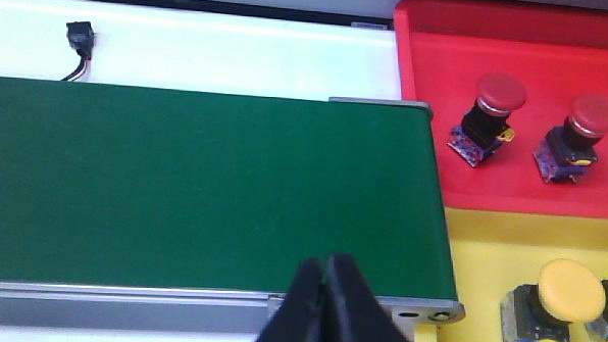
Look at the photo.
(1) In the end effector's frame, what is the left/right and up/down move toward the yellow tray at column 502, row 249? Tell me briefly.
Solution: The gripper should go 13.2 centimeters right and 13.0 centimeters down.
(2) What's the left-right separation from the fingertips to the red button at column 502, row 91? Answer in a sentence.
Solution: Measured sideways from the fingers, the position of the red button at column 502, row 91 is 13.1 centimeters right.
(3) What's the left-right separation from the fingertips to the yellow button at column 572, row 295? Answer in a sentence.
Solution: Measured sideways from the fingers, the position of the yellow button at column 572, row 295 is 13.7 centimeters right.
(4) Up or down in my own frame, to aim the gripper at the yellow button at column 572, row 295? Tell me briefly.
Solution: The gripper should go down.
